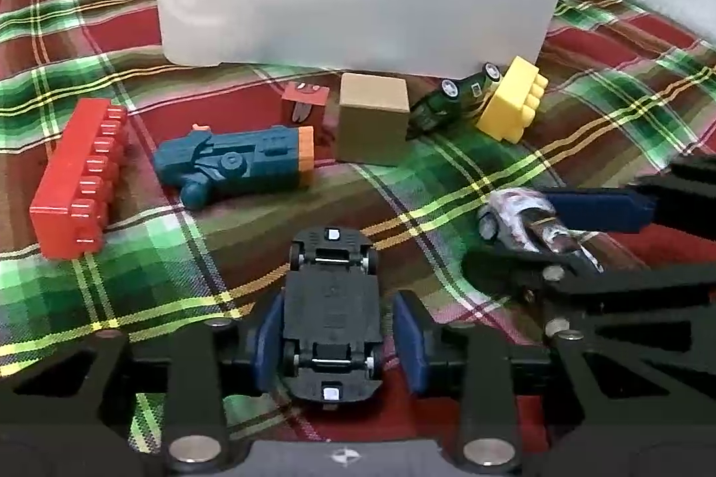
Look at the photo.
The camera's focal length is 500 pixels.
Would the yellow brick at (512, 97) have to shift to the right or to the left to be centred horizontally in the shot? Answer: Left
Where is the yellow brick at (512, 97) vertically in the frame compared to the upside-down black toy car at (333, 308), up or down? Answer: Up
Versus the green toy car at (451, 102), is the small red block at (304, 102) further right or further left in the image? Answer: Left
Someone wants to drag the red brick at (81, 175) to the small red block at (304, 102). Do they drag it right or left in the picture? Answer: Right
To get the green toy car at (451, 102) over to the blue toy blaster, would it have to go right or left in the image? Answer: Left
